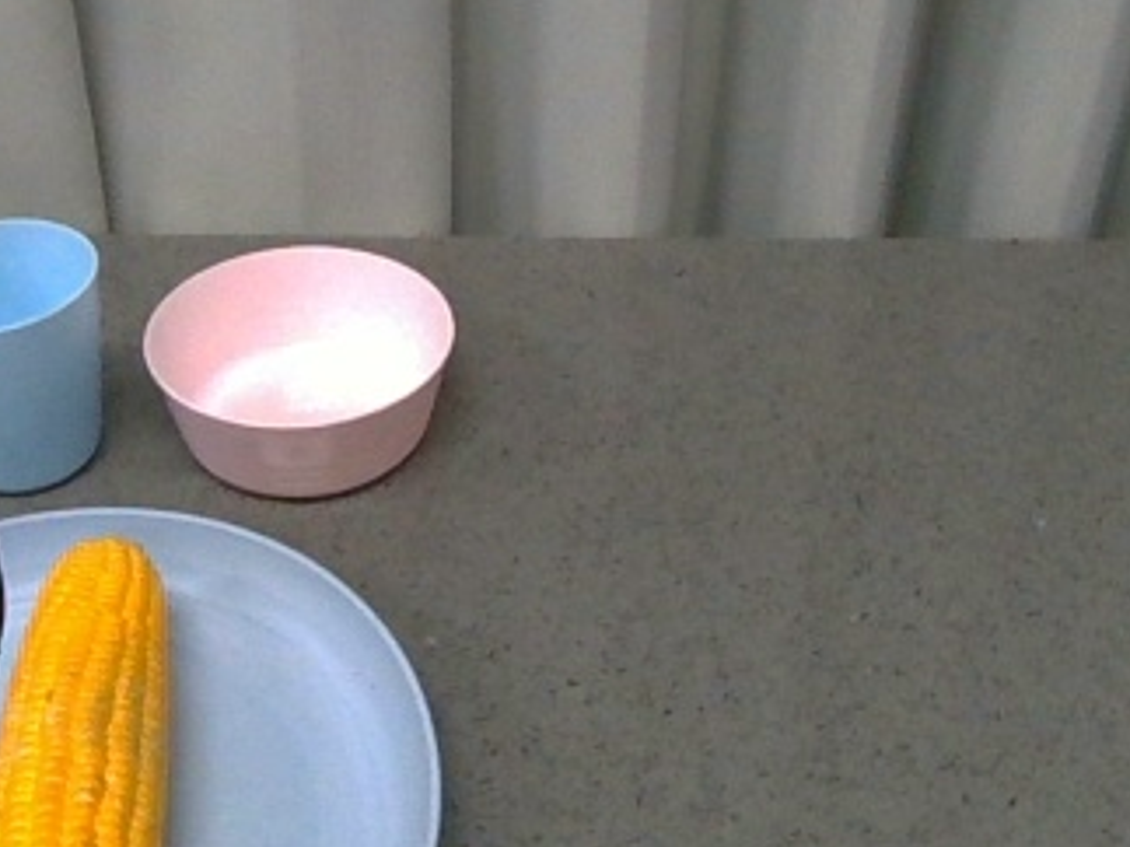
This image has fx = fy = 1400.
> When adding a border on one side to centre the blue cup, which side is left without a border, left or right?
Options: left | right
right
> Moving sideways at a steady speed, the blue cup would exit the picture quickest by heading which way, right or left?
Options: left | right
left
